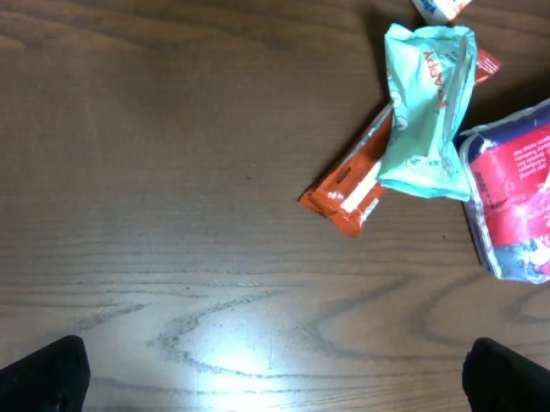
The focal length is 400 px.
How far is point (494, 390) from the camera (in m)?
0.08
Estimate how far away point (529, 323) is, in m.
0.36
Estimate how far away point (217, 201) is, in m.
0.29
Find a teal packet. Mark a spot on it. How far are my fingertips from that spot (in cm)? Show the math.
Where the fingertips would meet: pixel (269, 360), depth ≈ 9.5 cm
Teal packet: pixel (432, 53), depth ≈ 25.8 cm
Ahead = object depth - fingertip depth = 25.8 - 9.5 = 16.3 cm
Right of the fingertips ≈ 10.5 cm
Down from the fingertips ≈ -14.4 cm
Straight-line distance = √(ahead² + right² + down²) = √(16.3² + 10.5² + (-14.4)²) = 24.2 cm
